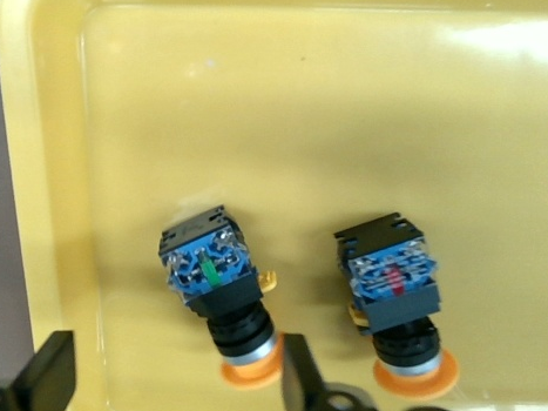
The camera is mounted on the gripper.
Hey, is the hand aimed at the tray located at x=45, y=137 to within about 4 cm? Return a boolean.
false

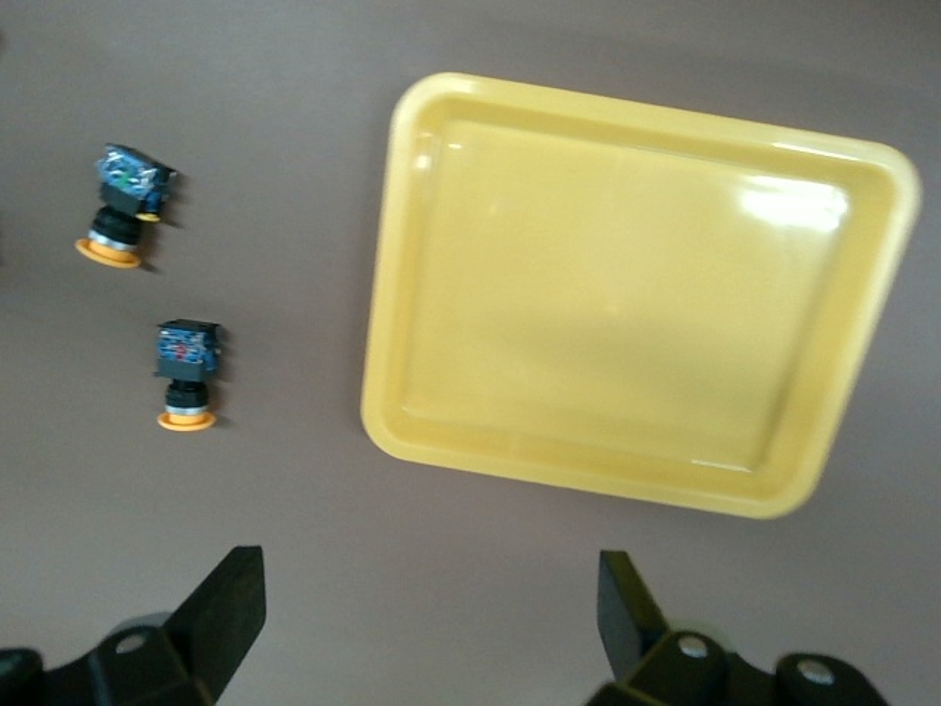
Hey, is the hand aimed at the yellow tray located at x=441, y=440 to within about 1.6 cm? Return a boolean.
false

